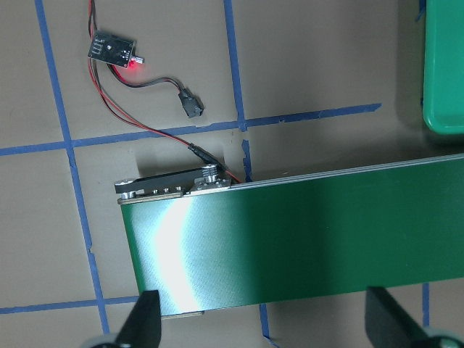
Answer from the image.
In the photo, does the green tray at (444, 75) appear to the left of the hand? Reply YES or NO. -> NO
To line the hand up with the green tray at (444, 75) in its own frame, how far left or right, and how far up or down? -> Shift 25.8 cm right and 15.5 cm up.
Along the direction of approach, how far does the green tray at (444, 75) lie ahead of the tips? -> About 29.6 cm along the axis.
